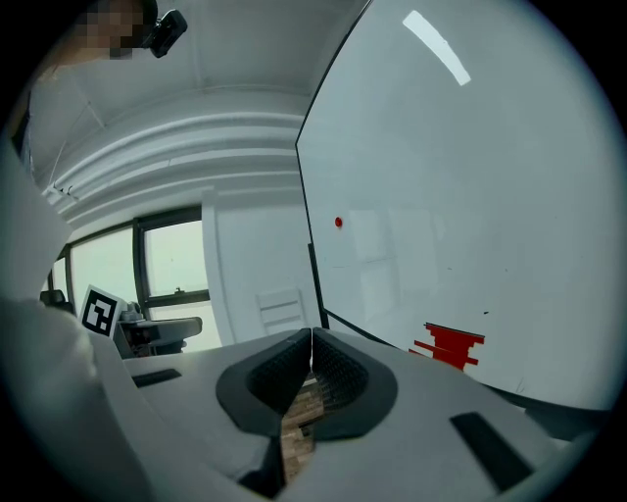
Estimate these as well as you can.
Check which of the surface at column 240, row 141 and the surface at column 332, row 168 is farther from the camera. surface at column 240, row 141
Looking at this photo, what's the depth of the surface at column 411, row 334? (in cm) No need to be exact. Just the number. 25
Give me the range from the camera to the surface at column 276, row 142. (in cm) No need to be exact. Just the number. 101
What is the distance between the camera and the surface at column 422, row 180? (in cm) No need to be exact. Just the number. 20
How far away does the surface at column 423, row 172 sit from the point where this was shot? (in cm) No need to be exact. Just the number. 19
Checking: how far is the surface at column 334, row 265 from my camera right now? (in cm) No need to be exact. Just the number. 53
